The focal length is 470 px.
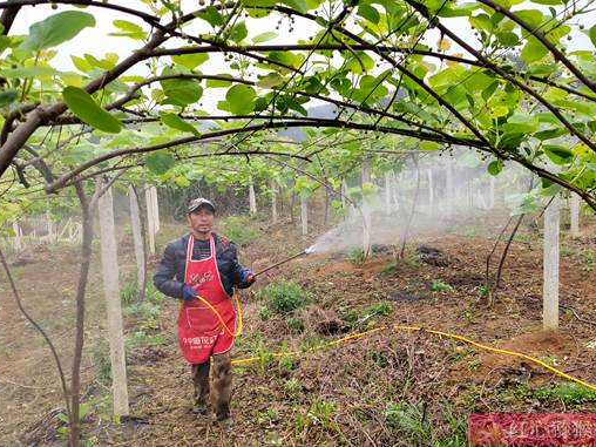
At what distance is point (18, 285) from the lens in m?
9.57

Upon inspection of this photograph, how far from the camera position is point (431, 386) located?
11.4 feet

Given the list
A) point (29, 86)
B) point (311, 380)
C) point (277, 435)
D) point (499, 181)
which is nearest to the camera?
point (29, 86)

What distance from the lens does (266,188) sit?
55.3ft

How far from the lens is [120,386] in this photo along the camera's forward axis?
3626 millimetres

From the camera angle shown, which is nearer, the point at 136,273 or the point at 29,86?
the point at 29,86

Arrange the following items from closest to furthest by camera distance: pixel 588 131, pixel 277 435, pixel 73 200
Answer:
pixel 588 131 < pixel 277 435 < pixel 73 200

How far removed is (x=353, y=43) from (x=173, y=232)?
14.5 m

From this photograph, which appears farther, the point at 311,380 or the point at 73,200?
the point at 73,200

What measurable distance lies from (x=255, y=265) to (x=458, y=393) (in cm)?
709

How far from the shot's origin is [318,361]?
4.21 metres

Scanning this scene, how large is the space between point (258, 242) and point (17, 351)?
7.35m

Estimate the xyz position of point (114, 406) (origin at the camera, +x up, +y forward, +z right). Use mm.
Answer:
(-1467, 3755, -1471)

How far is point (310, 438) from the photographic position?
10.7 feet

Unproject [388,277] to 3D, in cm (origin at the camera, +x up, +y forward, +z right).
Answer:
(-78, 676, 132)

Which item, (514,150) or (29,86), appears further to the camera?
(514,150)

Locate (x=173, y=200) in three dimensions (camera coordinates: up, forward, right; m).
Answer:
(0.95, 18.99, -5.07)

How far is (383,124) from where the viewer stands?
1236mm

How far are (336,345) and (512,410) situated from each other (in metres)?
1.88

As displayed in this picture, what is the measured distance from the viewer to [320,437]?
323cm

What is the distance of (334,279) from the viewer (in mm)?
7312

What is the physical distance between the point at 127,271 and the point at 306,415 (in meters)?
8.14

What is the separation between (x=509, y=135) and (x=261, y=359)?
3.90 m
